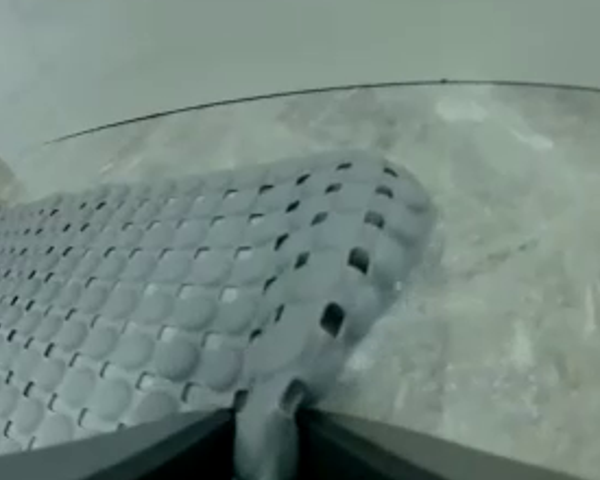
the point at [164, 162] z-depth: 307 mm
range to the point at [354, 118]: 266 mm
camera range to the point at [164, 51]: 324 mm
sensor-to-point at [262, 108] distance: 327 mm
